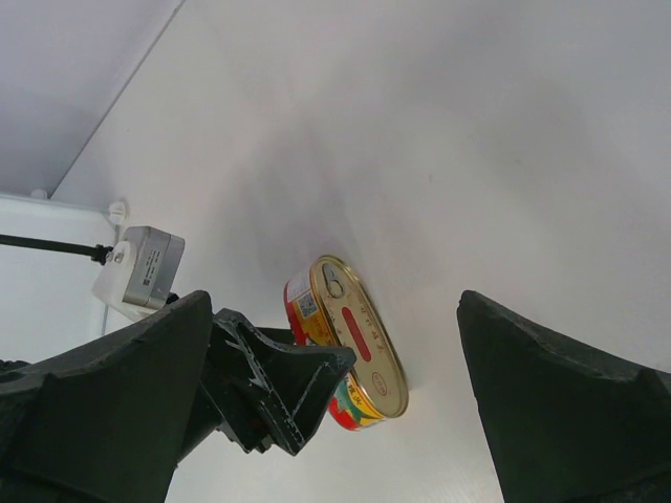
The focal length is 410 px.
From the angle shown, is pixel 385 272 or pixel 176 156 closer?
pixel 385 272

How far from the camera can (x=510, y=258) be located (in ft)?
1.035

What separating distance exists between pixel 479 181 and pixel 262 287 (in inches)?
9.99

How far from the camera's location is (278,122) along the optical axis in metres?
0.459

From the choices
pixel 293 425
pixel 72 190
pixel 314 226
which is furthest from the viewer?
pixel 72 190

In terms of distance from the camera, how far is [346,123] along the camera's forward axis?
0.408 m

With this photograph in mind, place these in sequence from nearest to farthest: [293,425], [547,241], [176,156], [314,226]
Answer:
[293,425] → [547,241] → [314,226] → [176,156]

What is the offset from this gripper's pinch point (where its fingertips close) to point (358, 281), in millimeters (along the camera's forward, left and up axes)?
(224, -19, -11)

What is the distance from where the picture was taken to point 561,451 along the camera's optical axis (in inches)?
3.11

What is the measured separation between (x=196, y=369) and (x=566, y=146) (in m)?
0.294

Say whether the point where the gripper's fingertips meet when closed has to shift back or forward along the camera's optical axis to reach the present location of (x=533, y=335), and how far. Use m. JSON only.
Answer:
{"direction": "back", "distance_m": 0.052}

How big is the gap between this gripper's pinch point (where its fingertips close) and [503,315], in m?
0.060

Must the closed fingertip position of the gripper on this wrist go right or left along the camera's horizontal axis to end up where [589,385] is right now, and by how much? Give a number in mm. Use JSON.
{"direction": "right", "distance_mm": 45}

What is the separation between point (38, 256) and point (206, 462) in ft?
1.150

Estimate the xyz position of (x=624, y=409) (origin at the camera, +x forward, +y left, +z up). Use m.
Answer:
(0.061, -0.043, -0.024)

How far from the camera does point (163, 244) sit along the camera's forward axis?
22.4cm

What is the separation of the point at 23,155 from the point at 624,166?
87.2 centimetres

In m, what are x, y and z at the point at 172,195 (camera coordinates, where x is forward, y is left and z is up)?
(0.559, 0.228, 0.076)

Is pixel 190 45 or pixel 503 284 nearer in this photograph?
pixel 503 284

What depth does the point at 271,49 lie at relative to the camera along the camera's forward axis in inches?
18.64

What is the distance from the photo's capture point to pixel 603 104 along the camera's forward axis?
0.288 meters

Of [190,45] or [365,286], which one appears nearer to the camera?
[365,286]

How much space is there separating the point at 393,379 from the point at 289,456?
15.8cm

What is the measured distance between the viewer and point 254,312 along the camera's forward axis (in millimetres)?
461

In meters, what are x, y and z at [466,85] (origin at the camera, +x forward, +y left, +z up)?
(0.344, -0.107, 0.140)

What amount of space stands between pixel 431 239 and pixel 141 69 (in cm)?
54.9

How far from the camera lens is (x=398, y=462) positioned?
35.4 centimetres
